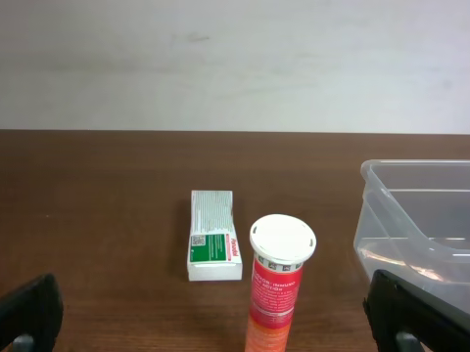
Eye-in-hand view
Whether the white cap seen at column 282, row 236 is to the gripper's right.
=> yep
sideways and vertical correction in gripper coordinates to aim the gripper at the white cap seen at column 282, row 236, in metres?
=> The alignment correction needed for the white cap seen at column 282, row 236 in the gripper's own frame is 0.034 metres to the right and 0.027 metres down.
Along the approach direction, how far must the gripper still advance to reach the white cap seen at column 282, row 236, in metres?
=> Close to 0.062 metres.
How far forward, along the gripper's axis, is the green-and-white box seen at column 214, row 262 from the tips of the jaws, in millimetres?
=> It's 158 millimetres.
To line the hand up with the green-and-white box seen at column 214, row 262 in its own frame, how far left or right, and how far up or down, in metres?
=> Go 0.001 metres to the left and 0.128 metres down.
